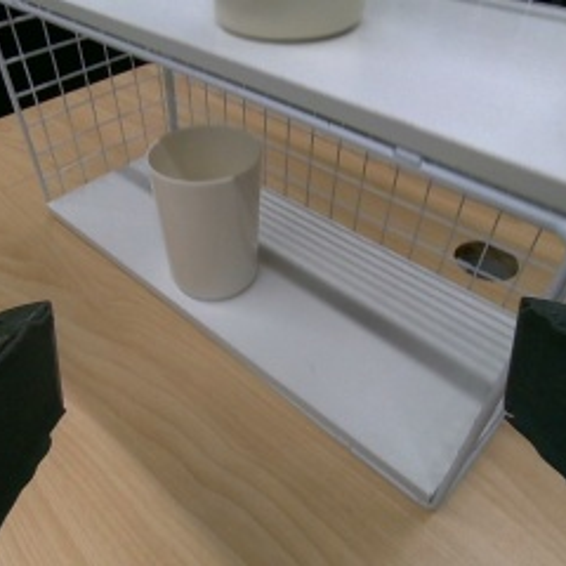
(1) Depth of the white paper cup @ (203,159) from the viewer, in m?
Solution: approx. 0.354m
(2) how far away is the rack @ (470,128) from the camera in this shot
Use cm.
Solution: approx. 17.0cm
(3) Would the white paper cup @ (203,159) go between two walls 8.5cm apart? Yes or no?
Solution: yes
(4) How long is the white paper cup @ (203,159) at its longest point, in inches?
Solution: approx. 4.5in
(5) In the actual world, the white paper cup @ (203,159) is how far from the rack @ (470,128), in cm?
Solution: approx. 21.3cm
